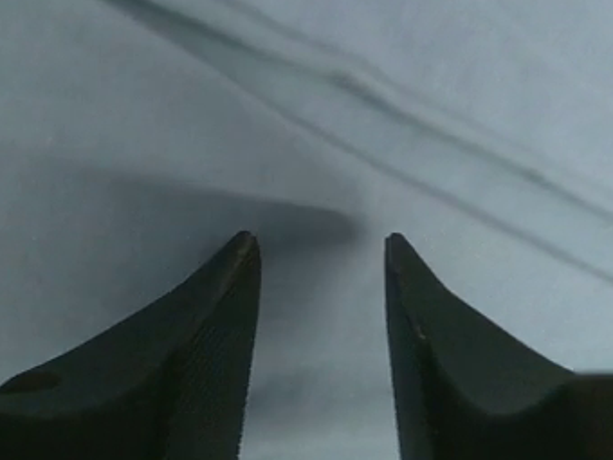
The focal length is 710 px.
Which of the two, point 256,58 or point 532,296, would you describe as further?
point 532,296

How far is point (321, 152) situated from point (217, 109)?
2.5 cm

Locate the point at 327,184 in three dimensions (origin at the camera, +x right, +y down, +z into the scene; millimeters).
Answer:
(5, -10, 157)

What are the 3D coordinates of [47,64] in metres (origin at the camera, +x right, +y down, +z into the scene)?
(-0.048, -0.031, 0.132)

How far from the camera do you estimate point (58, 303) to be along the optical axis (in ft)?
0.489

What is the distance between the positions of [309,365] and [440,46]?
80 millimetres

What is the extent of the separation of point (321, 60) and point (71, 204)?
0.059m

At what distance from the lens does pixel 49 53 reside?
13.2 cm

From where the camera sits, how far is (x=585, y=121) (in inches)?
6.68

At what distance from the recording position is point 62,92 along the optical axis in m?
0.135

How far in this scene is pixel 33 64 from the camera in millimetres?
132

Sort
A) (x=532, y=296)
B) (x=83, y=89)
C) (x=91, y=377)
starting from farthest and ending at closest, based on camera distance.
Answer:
(x=532, y=296) > (x=83, y=89) > (x=91, y=377)

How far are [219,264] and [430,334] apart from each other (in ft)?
0.155

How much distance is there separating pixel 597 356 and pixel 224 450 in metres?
0.129

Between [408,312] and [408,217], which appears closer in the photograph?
[408,312]

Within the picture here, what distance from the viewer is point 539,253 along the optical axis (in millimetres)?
179

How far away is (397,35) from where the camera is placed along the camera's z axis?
149mm

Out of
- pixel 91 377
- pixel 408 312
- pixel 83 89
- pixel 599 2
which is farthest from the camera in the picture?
pixel 599 2

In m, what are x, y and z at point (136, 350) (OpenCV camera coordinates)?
(-0.021, 0.014, 0.089)

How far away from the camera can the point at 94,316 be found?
152mm

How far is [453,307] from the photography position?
0.103m

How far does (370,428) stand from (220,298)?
8.9 centimetres

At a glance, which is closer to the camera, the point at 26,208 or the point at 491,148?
the point at 26,208
